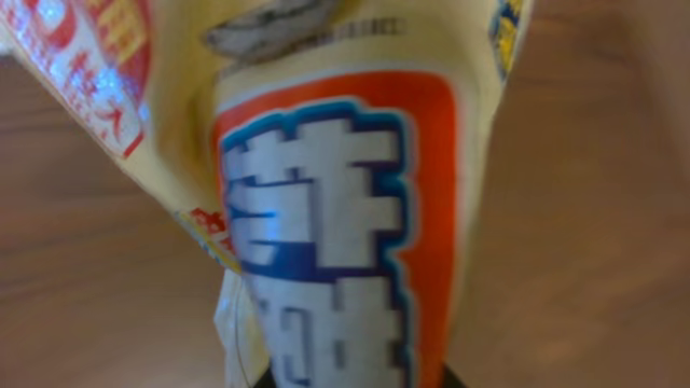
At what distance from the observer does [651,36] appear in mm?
388

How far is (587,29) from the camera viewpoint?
1.204ft

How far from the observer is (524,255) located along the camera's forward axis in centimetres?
31.0

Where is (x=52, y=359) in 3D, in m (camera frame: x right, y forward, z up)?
(-0.183, 0.219, -0.105)

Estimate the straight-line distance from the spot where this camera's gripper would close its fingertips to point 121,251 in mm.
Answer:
206

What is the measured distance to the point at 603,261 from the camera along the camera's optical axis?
0.33 m

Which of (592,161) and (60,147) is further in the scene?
(592,161)

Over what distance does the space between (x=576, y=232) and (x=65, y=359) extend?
417 millimetres

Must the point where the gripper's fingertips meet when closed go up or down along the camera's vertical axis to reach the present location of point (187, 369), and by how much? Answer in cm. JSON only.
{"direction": "down", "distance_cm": 8.5}

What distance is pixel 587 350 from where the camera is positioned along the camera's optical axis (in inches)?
12.28

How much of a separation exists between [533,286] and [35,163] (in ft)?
1.30

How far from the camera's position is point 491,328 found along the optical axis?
0.960 ft

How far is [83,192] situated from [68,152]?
0.03 m

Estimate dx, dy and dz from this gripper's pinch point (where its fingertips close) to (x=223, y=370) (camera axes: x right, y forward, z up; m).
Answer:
(-0.082, 0.147, -0.089)

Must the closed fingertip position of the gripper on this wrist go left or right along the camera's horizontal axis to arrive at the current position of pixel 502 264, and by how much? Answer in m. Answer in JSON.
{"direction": "right", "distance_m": 0.141}

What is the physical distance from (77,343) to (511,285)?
329 mm

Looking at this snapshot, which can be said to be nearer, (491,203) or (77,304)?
(77,304)

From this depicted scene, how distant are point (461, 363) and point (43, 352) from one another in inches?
11.61

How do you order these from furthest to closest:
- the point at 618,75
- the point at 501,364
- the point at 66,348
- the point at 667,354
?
the point at 618,75, the point at 667,354, the point at 501,364, the point at 66,348

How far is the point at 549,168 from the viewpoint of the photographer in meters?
0.33

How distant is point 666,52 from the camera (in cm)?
39.0

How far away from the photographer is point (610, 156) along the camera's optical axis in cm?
35.0

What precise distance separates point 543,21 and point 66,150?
0.44 metres

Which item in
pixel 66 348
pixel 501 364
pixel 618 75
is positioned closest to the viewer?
pixel 66 348

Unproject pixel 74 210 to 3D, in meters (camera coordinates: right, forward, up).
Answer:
(-0.179, 0.233, -0.012)

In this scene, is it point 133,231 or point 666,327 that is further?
point 666,327

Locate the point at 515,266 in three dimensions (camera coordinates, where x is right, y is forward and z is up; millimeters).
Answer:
(153, 307, -65)
